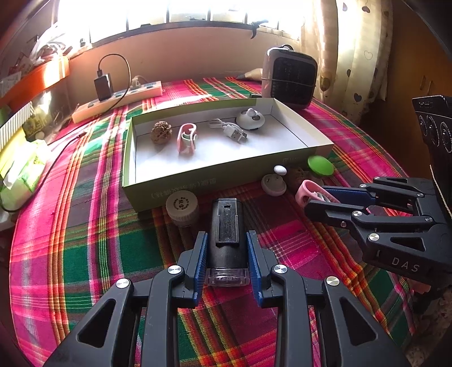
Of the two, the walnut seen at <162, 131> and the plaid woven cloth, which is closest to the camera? The plaid woven cloth.
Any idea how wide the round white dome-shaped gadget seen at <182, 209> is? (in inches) About 1.0 in.
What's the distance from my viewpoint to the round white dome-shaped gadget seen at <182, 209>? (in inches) About 5.3 in.
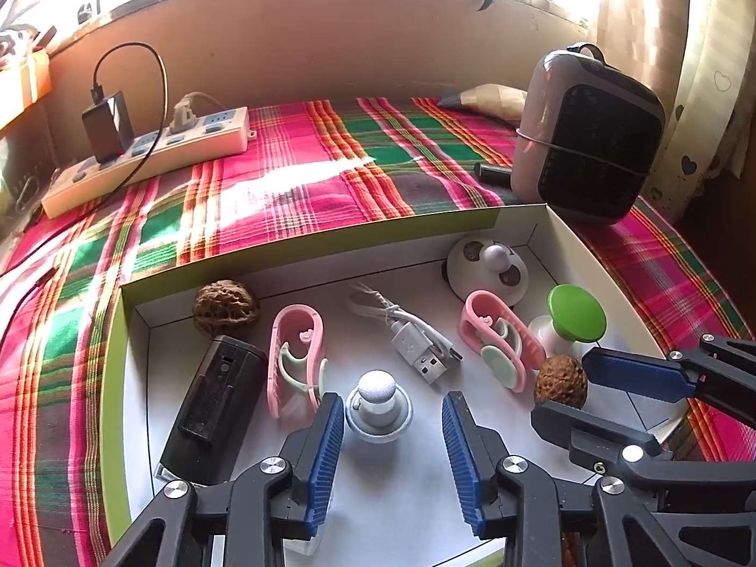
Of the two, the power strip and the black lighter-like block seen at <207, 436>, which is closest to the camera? The black lighter-like block.
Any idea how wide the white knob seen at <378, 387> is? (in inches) About 0.5 in.
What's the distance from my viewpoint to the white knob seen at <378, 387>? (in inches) About 4.3 in.
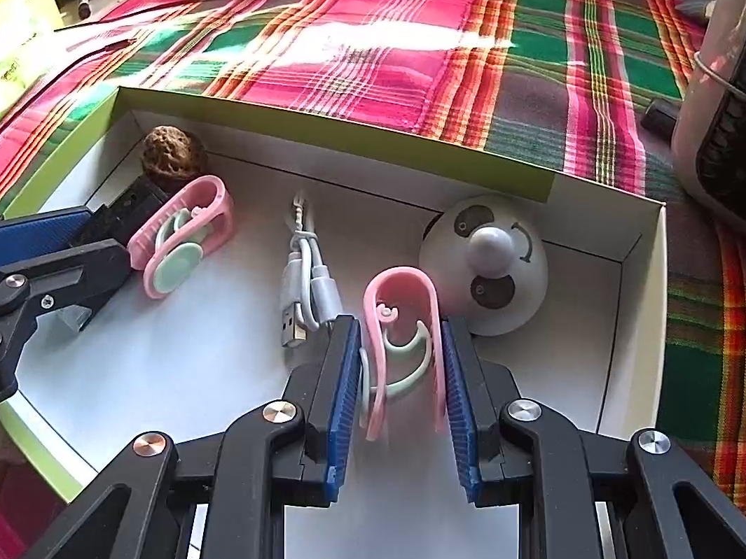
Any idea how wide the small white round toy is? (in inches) About 1.4 in.
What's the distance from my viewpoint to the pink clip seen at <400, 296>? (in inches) About 4.9 in.
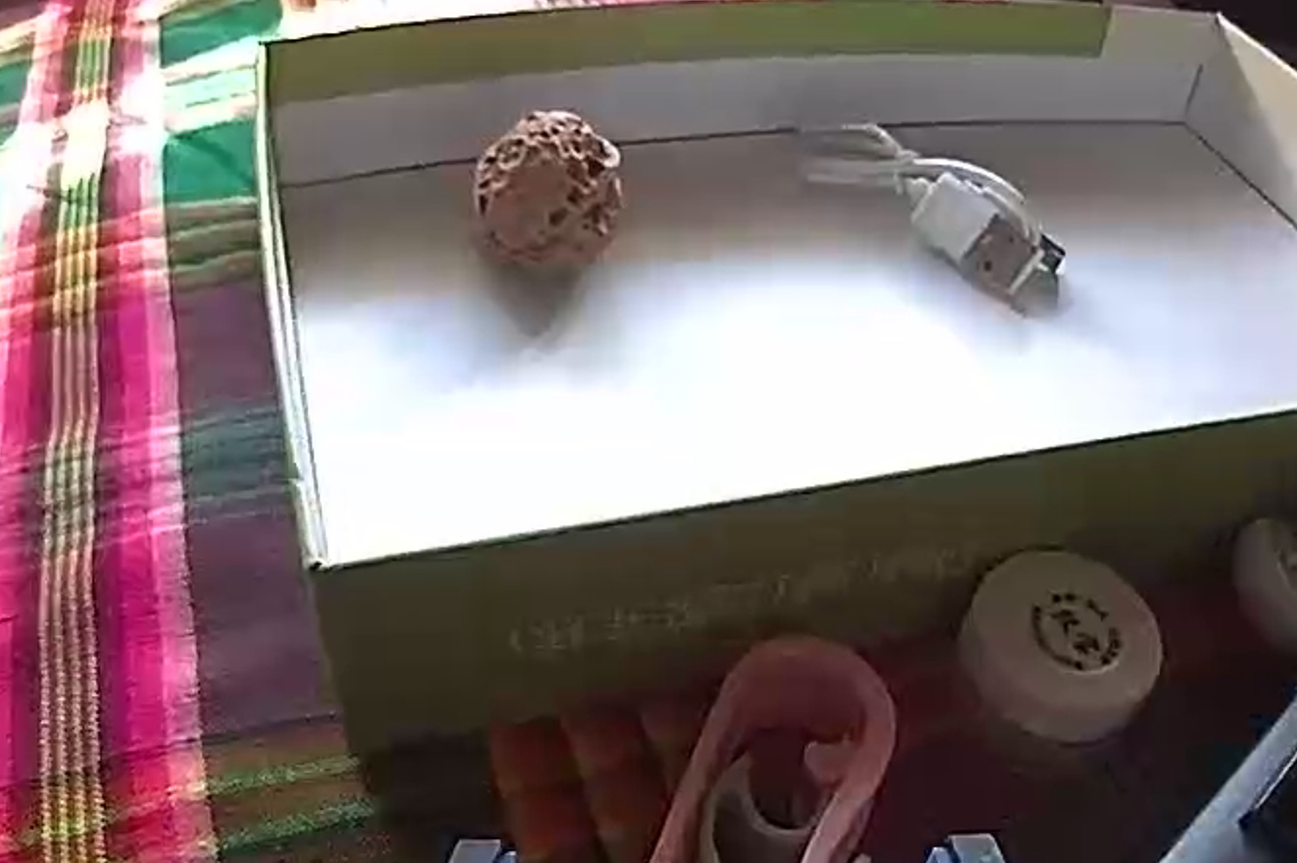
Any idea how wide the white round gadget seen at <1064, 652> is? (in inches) About 1.0 in.
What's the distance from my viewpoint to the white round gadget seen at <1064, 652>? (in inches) About 5.9 in.
